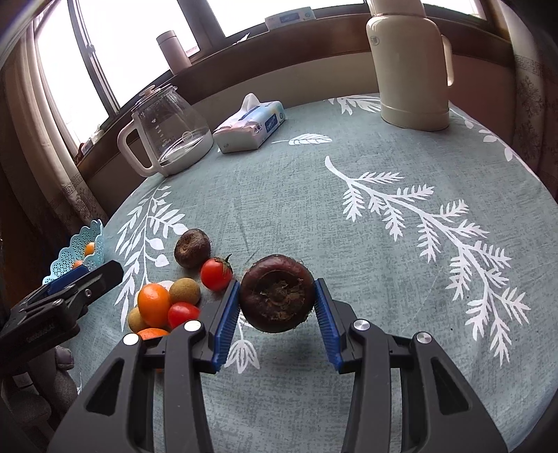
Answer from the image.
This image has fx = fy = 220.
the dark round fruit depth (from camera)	4.2in
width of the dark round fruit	1.6in
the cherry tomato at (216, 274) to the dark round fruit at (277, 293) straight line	3.1in
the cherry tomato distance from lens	6.6in
